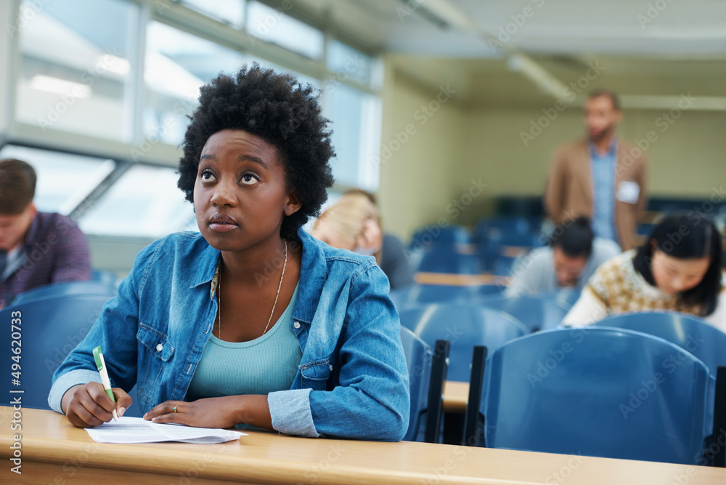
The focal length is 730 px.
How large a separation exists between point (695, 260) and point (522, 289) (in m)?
1.63

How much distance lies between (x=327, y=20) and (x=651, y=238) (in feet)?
19.9

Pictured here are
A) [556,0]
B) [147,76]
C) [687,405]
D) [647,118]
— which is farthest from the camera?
[647,118]

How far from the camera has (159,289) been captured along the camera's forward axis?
56.1 inches

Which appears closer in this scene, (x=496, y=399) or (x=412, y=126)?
(x=496, y=399)

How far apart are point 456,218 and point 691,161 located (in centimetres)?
427

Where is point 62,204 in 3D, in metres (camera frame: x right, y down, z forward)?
(-2.04, -0.26, 4.93)

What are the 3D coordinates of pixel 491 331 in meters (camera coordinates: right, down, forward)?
(0.41, 0.28, 2.34)

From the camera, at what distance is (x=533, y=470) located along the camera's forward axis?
3.46ft

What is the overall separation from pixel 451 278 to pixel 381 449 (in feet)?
16.7

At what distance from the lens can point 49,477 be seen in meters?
1.07

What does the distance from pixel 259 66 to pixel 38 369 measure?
946mm

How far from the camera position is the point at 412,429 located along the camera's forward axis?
1.74 metres

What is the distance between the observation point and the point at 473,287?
14.5 feet

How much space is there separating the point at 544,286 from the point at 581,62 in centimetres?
940

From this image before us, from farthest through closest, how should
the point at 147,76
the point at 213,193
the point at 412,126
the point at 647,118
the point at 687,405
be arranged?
the point at 647,118, the point at 412,126, the point at 147,76, the point at 687,405, the point at 213,193

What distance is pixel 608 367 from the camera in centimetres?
168

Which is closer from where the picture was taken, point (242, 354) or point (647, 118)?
point (242, 354)

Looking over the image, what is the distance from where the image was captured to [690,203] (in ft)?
41.8

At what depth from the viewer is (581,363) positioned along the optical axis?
1.70 metres

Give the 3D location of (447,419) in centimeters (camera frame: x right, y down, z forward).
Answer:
(23, 48, 195)

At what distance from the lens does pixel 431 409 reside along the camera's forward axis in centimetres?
169

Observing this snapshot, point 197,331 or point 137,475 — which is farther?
point 197,331
